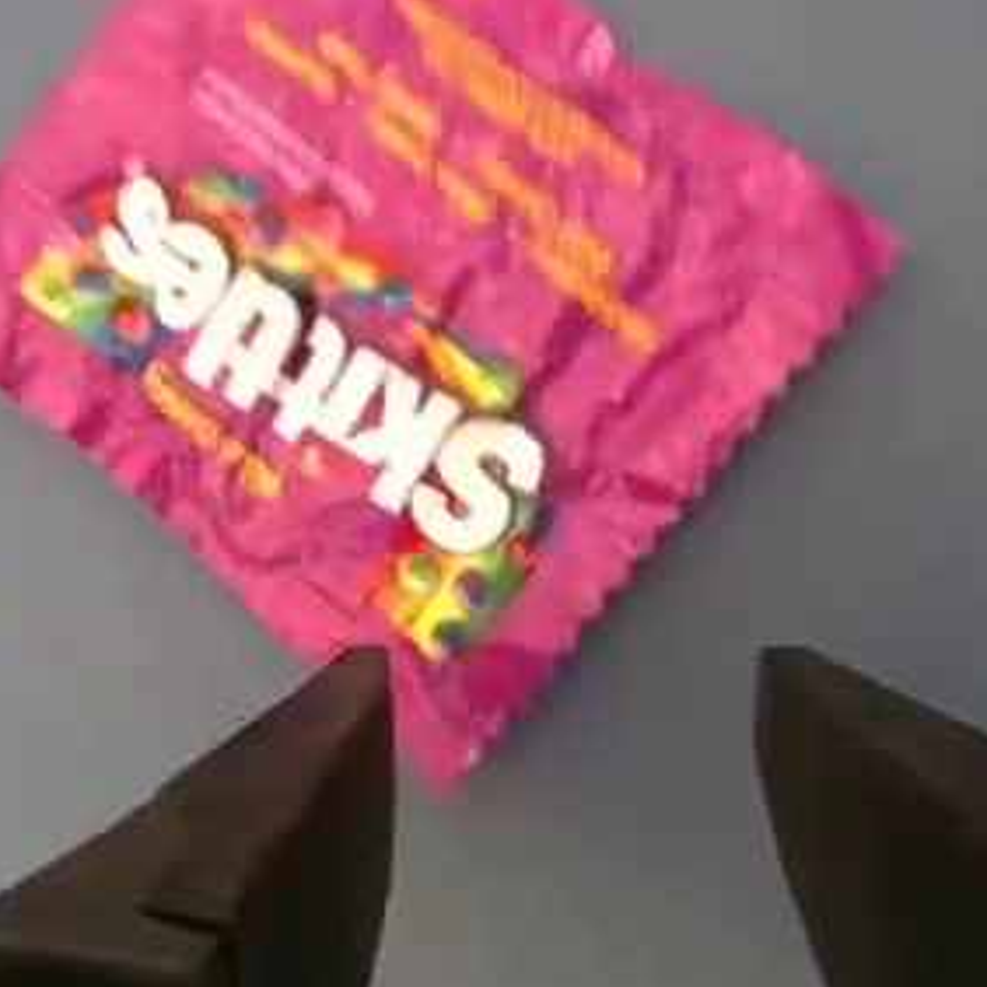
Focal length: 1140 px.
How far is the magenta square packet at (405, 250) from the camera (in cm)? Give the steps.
Actual size ≈ 7.4 cm
Edge pixels: (174, 526), (599, 20)
Apparent size = sqrt((599 - 174)^2 + (526 - 20)^2) = 661 px
Depth = focal length * actual size / apparent size = 1140 * 7.4 / 661 = 12.8 cm
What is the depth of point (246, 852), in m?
0.07
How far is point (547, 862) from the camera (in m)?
0.12
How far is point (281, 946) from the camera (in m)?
0.07
